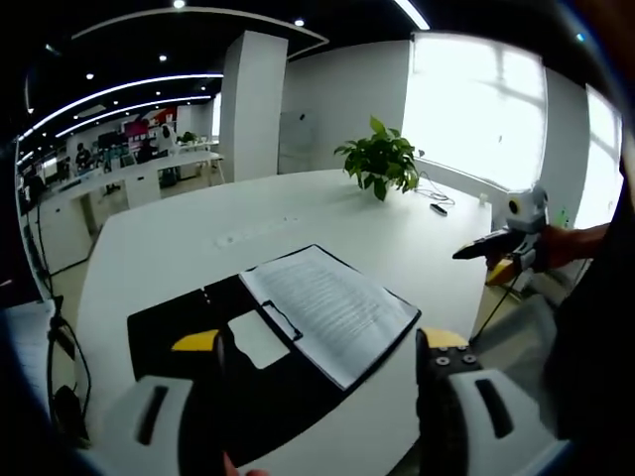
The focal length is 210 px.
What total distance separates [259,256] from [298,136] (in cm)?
323.7

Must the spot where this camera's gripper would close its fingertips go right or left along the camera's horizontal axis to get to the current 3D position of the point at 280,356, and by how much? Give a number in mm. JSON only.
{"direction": "left", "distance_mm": 61}

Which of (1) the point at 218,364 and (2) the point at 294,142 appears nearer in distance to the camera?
(1) the point at 218,364

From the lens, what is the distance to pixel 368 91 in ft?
7.347

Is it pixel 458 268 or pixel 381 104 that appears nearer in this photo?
pixel 458 268

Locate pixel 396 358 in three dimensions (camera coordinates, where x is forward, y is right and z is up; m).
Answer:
(0.273, 0.121, -0.189)

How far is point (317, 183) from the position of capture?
3.670 ft

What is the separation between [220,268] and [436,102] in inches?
102.64

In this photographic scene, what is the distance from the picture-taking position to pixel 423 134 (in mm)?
2019

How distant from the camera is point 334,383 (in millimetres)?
236

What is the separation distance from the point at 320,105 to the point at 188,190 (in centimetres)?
288.2

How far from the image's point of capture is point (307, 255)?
0.498 m

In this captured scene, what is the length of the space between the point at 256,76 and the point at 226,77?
52.8cm

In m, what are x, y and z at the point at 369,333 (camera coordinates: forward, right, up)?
(0.307, 0.081, -0.155)

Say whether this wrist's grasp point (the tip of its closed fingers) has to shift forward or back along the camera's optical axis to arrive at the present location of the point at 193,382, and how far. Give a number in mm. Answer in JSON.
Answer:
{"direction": "back", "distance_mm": 62}

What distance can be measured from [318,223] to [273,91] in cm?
271.7

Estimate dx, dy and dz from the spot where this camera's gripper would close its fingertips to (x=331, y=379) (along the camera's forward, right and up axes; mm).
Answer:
(123, 13, -135)

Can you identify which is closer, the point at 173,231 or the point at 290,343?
the point at 290,343

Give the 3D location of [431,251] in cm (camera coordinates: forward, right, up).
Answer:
(57.2, 34.0, -4.1)

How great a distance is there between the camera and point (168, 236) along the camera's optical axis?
20.61 inches

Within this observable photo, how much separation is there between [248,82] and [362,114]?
1603 millimetres

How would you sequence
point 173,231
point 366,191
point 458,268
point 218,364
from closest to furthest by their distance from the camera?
point 218,364 < point 458,268 < point 173,231 < point 366,191

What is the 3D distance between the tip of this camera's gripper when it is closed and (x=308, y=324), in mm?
220

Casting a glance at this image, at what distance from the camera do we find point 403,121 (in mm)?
2105

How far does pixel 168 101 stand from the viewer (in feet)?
14.589

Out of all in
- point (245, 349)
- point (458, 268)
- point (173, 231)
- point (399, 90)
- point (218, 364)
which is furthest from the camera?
point (399, 90)

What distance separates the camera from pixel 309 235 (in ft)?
1.950
